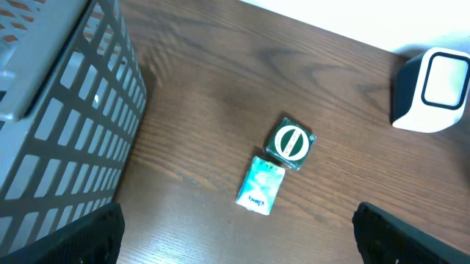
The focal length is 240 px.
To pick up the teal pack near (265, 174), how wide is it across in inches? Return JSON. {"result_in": 2.0}
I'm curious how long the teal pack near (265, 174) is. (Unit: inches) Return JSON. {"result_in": 2.9}
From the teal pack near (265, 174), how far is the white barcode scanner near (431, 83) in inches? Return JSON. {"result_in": 11.8}
